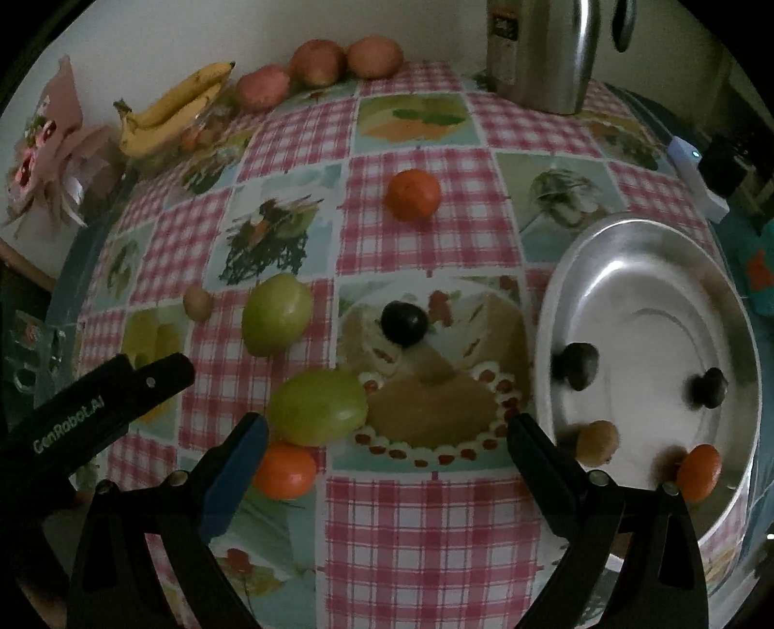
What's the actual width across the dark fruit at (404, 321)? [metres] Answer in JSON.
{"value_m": 0.026}

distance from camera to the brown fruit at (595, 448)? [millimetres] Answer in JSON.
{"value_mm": 115}

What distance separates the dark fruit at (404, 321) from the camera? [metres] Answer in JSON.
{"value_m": 0.155}

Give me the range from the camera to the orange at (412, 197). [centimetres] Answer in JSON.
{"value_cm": 17.3}

